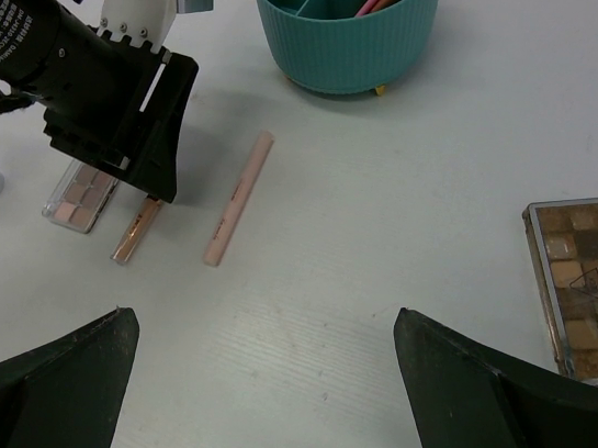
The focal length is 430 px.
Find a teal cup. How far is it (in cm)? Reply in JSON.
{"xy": [336, 53], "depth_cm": 32.9}
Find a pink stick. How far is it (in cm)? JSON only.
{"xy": [234, 210], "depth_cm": 36.3}
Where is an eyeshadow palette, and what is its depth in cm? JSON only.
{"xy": [80, 198], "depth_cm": 40.5}
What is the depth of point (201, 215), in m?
0.376
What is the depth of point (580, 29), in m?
0.369
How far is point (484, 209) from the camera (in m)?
0.328
